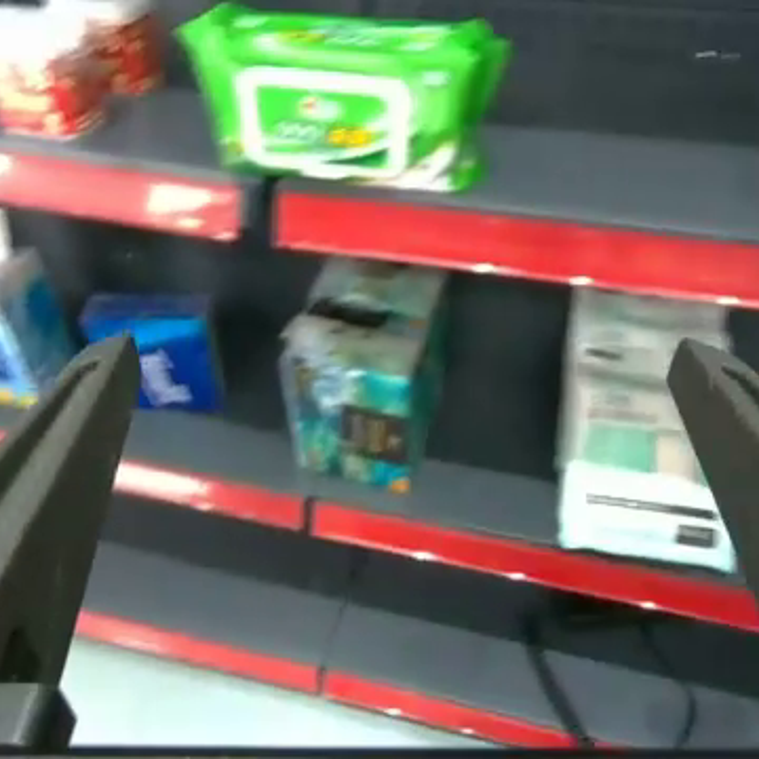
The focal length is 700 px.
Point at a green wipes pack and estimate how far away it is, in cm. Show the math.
Pixel: (346, 98)
Endpoints: (201, 86), (485, 108)
Size in the image = √((485 - 201)² + (108 - 86)²) = 285 px
Real size ≈ 19.4 cm
Depth = focal length × real size / size in the image = 700 × 19.4 / 285 = 47.6 cm
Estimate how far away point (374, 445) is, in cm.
73.9
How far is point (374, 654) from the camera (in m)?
1.010
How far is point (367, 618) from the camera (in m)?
1.045
